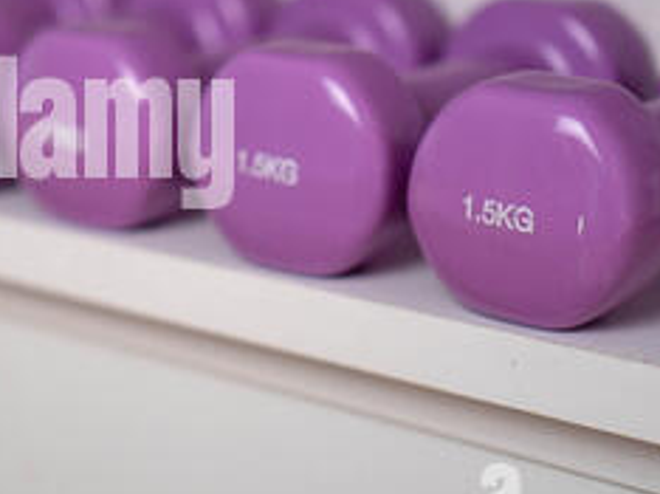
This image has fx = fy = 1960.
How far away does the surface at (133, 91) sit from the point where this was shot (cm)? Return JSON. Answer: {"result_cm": 73.2}
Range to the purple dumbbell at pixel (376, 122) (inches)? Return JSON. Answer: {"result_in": 26.8}
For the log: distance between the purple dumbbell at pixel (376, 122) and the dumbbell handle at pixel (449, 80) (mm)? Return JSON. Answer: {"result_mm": 72}
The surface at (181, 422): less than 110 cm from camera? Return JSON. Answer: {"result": true}
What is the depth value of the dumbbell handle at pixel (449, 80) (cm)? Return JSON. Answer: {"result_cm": 73.9}
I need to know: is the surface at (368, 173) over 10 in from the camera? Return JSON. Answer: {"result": true}
